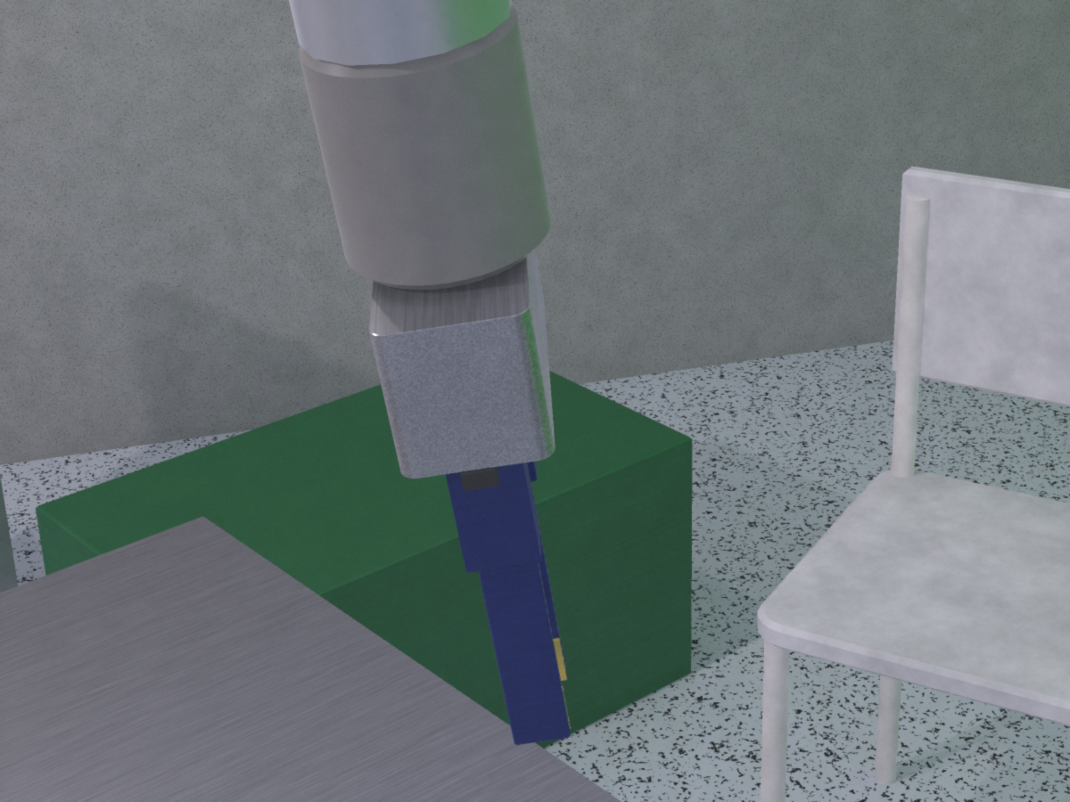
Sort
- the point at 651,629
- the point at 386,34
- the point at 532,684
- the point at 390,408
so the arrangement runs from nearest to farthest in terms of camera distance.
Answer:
the point at 386,34
the point at 390,408
the point at 532,684
the point at 651,629

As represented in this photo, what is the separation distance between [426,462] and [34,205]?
3.008 m

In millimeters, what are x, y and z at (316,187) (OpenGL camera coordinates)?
(-384, 376, -3529)

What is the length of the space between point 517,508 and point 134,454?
3.128m

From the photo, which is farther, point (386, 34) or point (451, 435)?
point (451, 435)

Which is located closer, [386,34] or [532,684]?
[386,34]

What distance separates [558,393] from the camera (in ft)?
9.459

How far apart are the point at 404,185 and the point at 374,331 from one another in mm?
38

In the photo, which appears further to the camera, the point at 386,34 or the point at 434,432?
the point at 434,432

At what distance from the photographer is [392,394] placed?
20.76 inches

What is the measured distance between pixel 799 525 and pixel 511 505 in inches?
109.41

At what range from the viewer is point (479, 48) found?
1.657ft

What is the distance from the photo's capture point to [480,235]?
52.6cm

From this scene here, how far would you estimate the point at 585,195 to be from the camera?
3.670m

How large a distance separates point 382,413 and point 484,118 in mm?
2336

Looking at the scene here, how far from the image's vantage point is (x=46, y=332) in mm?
3509

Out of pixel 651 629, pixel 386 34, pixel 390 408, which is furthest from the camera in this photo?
pixel 651 629

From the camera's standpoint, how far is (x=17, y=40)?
329.0 cm

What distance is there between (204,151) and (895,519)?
157.3 centimetres

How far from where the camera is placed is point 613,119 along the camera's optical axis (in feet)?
11.887

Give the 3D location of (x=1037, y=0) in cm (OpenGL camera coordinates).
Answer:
(93.8, 74.9, -374.7)

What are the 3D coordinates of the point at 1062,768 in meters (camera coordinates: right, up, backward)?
(0.706, -0.492, -2.684)

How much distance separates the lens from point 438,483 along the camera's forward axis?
8.669ft
